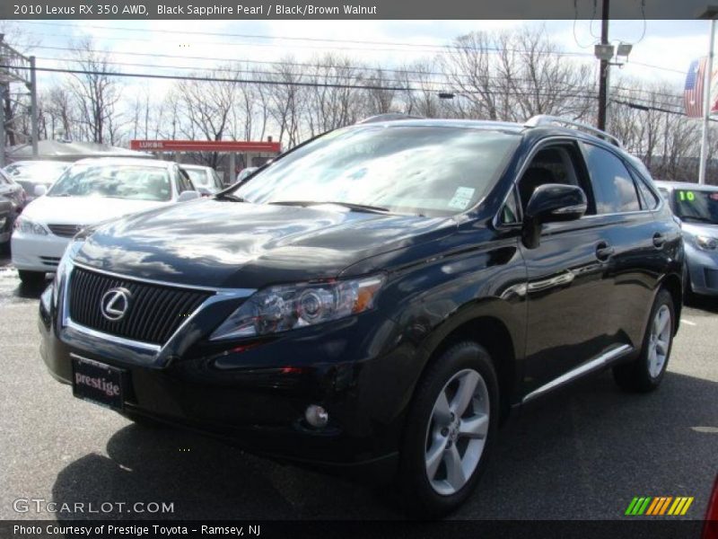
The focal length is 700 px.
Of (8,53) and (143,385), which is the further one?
(8,53)

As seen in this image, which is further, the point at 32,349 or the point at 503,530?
the point at 32,349

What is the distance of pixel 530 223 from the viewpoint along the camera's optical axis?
3475 mm

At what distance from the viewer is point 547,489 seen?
11.3 feet

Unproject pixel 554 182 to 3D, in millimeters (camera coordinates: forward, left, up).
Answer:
(4062, -1139, 506)

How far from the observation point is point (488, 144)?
152 inches

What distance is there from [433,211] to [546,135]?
41.2 inches

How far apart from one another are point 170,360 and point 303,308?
53cm

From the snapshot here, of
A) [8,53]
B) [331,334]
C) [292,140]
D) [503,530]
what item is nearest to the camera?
[331,334]

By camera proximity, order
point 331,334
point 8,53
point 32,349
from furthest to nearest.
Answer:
point 8,53, point 32,349, point 331,334

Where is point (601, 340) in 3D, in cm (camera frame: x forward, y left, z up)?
(420, -146, -43)

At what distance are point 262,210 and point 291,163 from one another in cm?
93

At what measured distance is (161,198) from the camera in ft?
30.0

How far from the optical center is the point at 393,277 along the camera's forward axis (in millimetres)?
2699

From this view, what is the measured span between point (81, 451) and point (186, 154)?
6265cm

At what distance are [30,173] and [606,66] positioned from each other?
1584cm

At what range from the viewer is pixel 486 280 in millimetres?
3104

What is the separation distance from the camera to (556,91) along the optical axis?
1534 inches

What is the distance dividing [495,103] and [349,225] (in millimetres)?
40015

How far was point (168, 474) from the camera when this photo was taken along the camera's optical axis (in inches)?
131

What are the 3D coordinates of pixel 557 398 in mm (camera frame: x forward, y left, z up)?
(4938, -1410, -914)

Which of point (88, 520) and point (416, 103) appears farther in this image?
point (416, 103)

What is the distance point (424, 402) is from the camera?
2.73 metres
